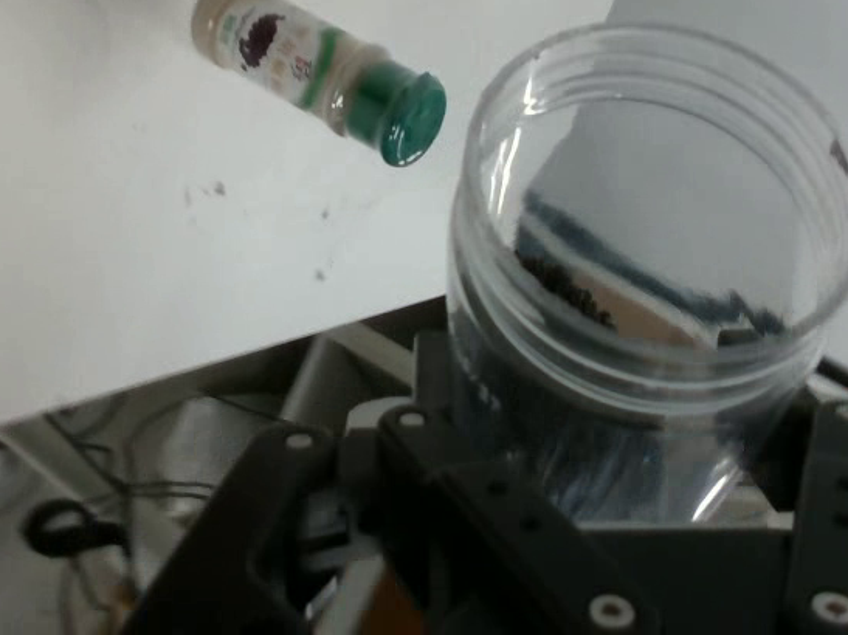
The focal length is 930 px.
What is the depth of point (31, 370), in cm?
39.6
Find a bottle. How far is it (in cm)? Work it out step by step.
Position in the image: (337, 76)
Edge pixels: (296, 104), (339, 29)
Size in pixels = sqrt((339 - 296)^2 + (104 - 29)^2) = 86 px
Physical size: about 3.3 cm
Distance from the camera = focal length * physical size / size in pixels = 930 * 3.3 / 86 = 35.7 cm
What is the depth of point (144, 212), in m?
0.407
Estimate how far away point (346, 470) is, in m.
0.137
